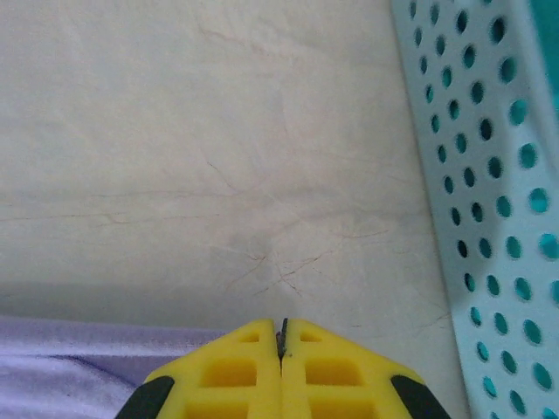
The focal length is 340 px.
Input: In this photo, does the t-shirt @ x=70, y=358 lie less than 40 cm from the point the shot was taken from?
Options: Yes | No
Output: Yes
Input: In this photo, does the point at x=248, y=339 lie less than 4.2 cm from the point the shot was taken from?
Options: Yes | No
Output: No
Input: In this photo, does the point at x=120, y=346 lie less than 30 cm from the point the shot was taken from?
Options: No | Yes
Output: Yes
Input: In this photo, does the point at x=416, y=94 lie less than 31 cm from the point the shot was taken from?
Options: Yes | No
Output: Yes
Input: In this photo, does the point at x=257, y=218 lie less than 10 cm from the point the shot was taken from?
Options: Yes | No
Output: No
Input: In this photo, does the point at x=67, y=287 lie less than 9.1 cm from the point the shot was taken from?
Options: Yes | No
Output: No
